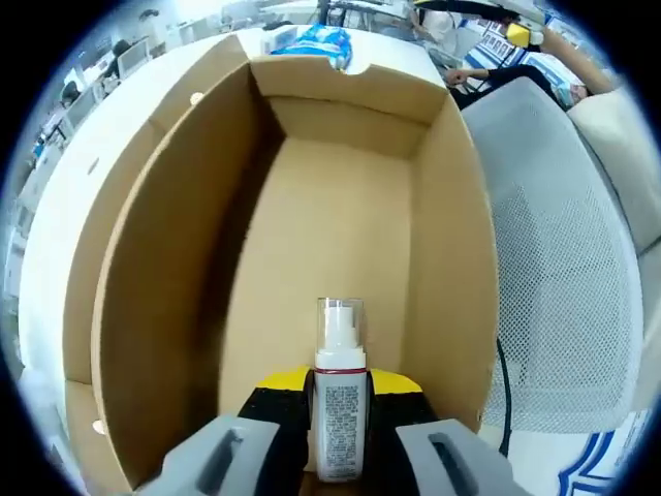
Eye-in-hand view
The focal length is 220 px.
- Figure out the depth difference between pixel (303, 272) and the closer small white spray bottle seen at (339, 393)
- Approx. 4.6 cm
- Figure out the depth difference between pixel (518, 317) and the closer pixel (244, 237)
- Approx. 3.0 cm
- Figure out the depth difference between pixel (307, 300) and the closer pixel (195, 205)
- Approx. 4.0 cm
- Please tell me the depth of pixel (373, 279) as seen from the camera.
- Approx. 15.5 cm
